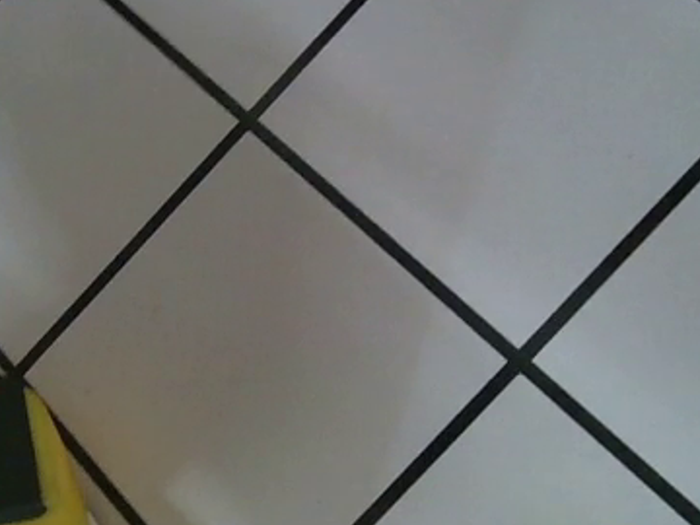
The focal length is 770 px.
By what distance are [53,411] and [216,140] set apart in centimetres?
9.0

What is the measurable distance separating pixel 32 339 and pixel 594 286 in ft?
0.51

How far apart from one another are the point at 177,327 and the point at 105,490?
0.160ft

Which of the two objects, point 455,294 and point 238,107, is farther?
point 238,107

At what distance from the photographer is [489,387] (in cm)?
19.1

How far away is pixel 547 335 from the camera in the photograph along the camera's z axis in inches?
7.52

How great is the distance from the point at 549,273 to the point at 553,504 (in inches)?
2.20

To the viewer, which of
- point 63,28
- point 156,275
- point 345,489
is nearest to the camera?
point 345,489

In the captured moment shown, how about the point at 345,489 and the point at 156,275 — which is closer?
the point at 345,489

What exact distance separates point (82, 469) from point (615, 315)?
0.479 ft

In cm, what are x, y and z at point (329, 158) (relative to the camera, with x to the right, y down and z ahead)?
(-0.6, -2.8, 21.2)

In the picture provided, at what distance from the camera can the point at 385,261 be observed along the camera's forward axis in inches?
7.99

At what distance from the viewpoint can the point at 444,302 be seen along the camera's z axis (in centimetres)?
19.8

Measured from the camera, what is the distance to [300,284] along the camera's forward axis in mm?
206

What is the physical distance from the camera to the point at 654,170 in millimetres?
195

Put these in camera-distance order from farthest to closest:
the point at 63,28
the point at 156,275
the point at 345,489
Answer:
the point at 63,28 > the point at 156,275 > the point at 345,489

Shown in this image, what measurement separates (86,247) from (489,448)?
12.6 cm

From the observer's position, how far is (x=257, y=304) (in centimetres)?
20.7

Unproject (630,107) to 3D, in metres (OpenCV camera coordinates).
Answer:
(0.070, -0.039, 0.199)

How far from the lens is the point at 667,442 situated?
181mm

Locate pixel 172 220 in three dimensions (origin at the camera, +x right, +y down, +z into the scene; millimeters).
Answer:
(-51, -12, 217)

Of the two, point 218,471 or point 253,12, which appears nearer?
point 218,471

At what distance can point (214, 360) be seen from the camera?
8.11 inches
